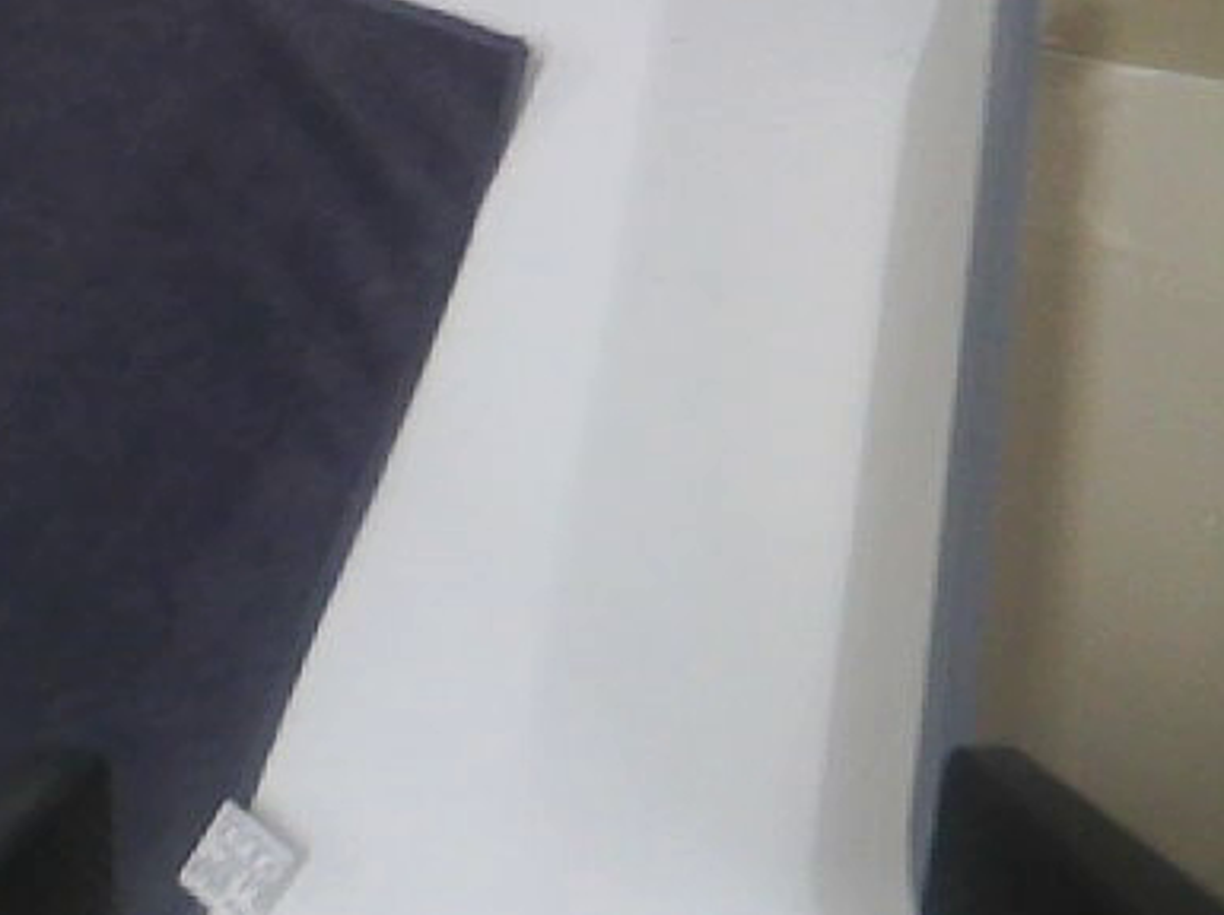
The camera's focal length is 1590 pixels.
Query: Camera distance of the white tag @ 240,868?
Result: 47.5 cm
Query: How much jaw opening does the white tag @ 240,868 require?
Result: 2.9 cm
